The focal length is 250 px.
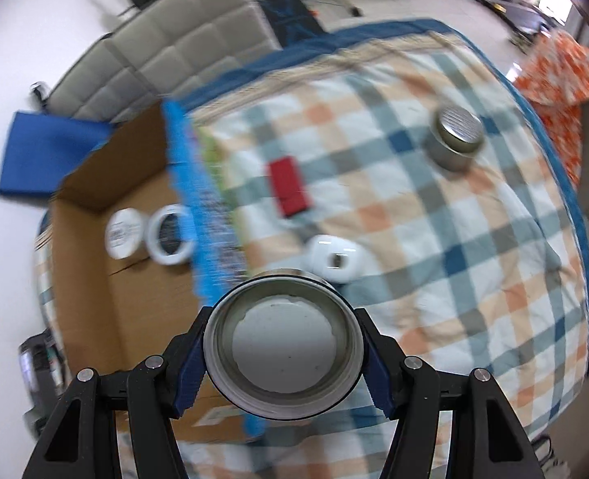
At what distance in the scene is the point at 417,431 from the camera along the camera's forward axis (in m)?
0.042

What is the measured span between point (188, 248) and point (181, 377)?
8.57 inches

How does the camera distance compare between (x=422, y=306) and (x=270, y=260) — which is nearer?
(x=422, y=306)

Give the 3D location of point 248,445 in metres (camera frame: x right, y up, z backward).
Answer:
(-0.054, -0.260, -0.236)

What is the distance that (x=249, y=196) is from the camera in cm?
28.8

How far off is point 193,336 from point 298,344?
0.040m

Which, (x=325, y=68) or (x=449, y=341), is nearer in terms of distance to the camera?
(x=449, y=341)

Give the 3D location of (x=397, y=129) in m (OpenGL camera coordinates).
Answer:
(0.123, 0.129, -0.260)

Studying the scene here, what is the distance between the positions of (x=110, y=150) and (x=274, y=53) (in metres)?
0.275

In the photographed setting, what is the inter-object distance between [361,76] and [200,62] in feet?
1.806

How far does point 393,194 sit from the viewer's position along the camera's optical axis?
9.97 inches

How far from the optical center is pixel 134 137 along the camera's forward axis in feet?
0.800

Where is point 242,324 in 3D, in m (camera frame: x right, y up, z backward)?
(-0.020, -0.032, -0.090)

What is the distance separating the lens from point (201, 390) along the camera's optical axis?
261mm

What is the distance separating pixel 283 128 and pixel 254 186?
0.084 metres

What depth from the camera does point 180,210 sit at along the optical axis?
0.271m

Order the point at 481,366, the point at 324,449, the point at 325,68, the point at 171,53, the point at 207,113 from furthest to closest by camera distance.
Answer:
the point at 171,53, the point at 207,113, the point at 325,68, the point at 324,449, the point at 481,366

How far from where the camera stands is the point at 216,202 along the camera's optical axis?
0.822ft

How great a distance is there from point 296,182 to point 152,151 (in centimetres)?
19.5

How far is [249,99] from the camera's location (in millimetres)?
307

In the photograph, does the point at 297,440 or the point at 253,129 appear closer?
the point at 297,440

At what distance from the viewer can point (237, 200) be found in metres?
0.291

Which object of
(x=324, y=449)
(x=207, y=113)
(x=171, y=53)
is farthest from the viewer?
(x=171, y=53)
